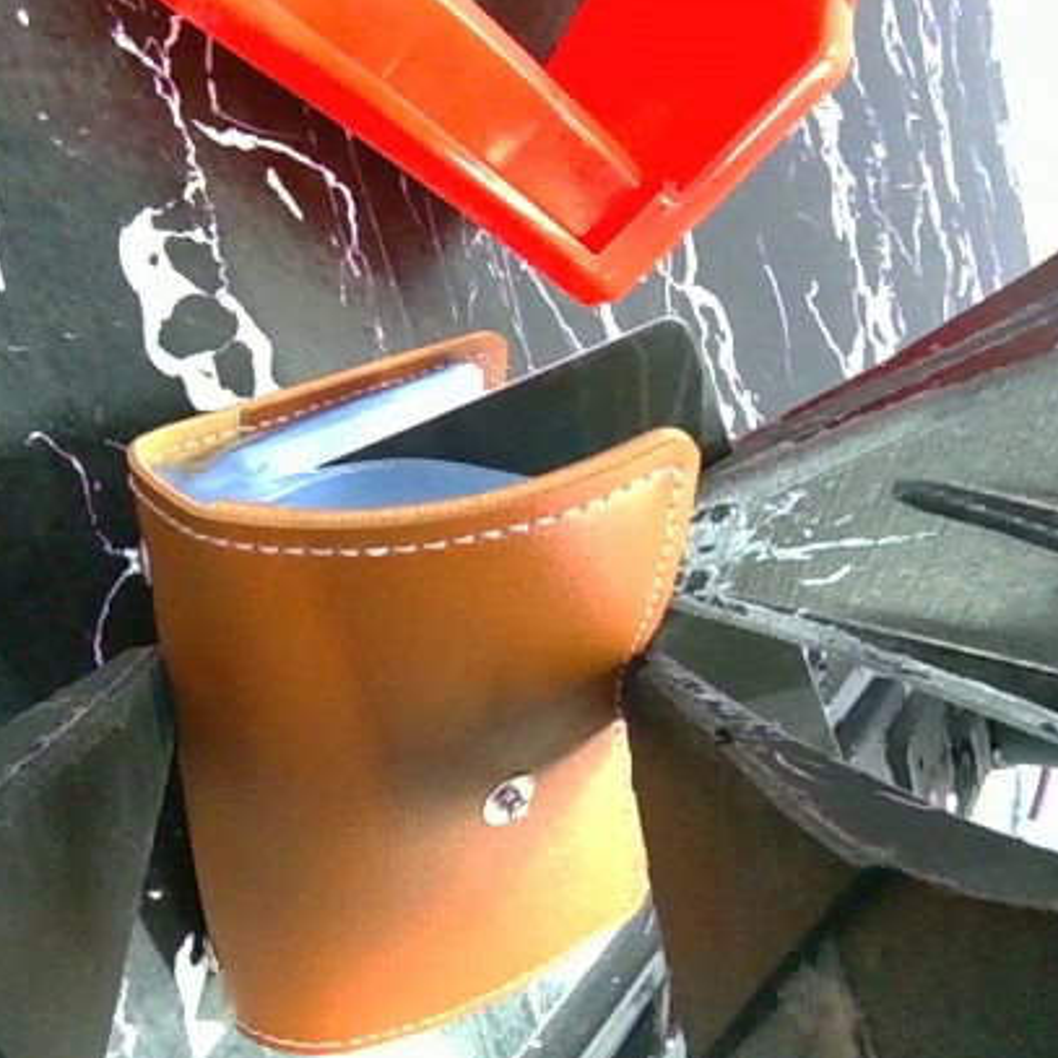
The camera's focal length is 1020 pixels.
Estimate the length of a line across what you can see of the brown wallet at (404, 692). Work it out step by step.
True span ≈ 6.2 cm
Opposite edges: (178, 730), (630, 656)
Span in the image = √((630 - 178)² + (730 - 656)²) = 458 px
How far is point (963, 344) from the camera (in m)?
0.13
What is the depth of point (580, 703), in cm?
13.1
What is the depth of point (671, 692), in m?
0.13
